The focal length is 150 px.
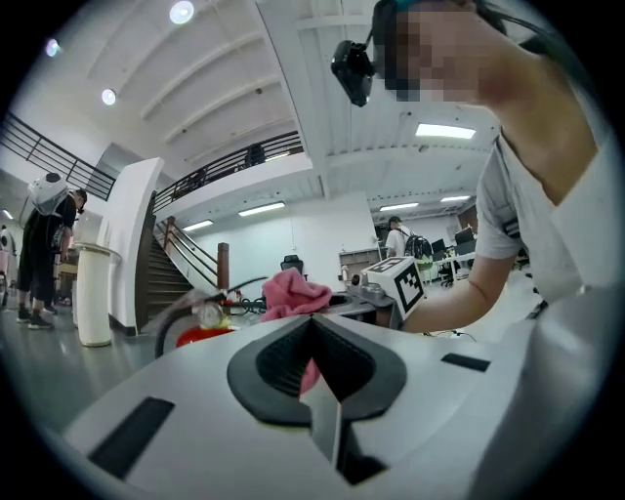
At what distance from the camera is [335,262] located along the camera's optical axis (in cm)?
305.0

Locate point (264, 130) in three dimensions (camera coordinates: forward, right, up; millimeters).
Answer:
(2551, -991, 2461)

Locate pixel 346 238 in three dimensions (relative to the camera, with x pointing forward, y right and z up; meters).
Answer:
(3.108, 0.752, 0.173)

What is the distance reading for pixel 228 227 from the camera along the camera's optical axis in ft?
11.406

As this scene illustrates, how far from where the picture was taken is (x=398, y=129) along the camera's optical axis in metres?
1.739

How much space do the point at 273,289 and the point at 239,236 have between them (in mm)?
3665

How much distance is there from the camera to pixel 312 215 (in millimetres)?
3290

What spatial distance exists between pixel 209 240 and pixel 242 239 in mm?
1062

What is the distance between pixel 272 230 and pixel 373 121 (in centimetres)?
284.9

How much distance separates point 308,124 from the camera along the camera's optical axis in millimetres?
1569

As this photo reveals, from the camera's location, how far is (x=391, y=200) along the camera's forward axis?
3830 millimetres

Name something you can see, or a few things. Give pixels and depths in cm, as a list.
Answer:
- cloth (294, 294): 16.7 cm
- extinguisher (202, 328): 16.5 cm

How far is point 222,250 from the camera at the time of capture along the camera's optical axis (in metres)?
2.244

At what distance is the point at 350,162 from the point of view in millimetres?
2247

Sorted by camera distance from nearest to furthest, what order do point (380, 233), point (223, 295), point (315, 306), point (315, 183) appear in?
point (315, 306), point (223, 295), point (315, 183), point (380, 233)

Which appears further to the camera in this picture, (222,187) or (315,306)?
(222,187)

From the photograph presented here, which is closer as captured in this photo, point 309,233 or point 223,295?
point 223,295

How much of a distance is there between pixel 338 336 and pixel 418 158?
11.704 ft
